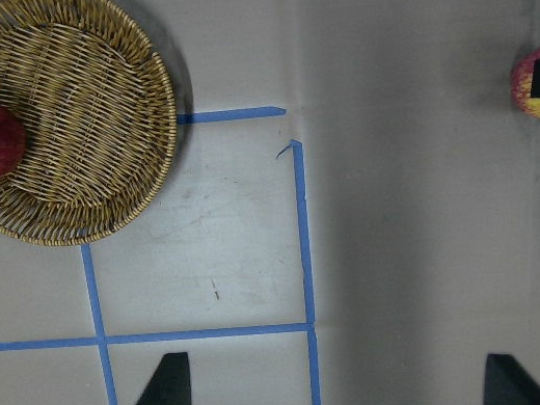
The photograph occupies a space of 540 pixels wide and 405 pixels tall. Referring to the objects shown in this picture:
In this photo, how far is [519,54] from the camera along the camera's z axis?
460 mm

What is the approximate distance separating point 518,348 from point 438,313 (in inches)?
4.09

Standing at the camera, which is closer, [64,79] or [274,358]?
[64,79]

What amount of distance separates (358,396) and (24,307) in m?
0.393

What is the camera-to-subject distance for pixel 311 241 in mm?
517

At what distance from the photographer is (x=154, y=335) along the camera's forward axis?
55.4 centimetres

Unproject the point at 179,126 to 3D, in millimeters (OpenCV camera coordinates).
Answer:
(-92, -77, 498)

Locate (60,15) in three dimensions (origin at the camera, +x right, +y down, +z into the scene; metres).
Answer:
(-0.197, -0.177, 0.469)

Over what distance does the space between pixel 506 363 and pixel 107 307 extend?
49.4 cm

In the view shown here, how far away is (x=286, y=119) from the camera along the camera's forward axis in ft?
1.606

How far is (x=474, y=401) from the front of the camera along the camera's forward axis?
55.1 centimetres

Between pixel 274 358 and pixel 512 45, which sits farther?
pixel 274 358

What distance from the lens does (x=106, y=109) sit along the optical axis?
19.40 inches

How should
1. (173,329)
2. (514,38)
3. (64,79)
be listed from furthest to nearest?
(173,329)
(64,79)
(514,38)

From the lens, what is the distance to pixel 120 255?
0.534 m

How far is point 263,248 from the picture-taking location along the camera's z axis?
0.523 meters

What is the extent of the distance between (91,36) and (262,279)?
0.979 ft

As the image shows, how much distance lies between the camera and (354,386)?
0.554 metres

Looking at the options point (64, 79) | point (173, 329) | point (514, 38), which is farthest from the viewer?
point (173, 329)

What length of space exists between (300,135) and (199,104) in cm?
10.6

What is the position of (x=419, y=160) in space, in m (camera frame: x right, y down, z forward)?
(0.152, -0.043, 0.490)

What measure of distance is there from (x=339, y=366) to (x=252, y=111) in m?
0.300

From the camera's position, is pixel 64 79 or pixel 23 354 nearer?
pixel 64 79
